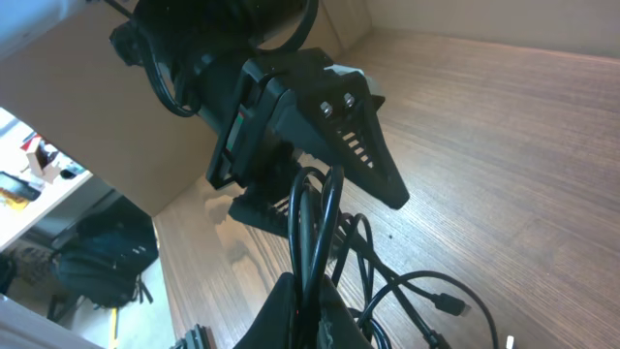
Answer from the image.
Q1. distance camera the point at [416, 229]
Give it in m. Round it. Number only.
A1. 0.44

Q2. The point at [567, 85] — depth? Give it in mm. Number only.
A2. 462

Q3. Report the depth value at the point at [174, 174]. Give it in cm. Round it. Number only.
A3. 78

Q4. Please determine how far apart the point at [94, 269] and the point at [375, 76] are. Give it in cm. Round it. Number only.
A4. 185

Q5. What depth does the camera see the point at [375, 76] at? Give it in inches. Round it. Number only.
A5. 28

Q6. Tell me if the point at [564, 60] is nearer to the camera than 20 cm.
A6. no

